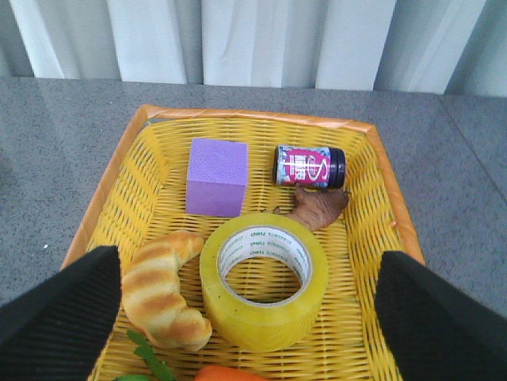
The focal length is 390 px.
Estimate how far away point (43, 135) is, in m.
0.518
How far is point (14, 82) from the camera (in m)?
0.595
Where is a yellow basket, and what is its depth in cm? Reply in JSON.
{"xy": [136, 206], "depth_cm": 40.1}
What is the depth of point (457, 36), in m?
0.584
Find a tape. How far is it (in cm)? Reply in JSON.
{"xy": [257, 327], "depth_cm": 29.8}
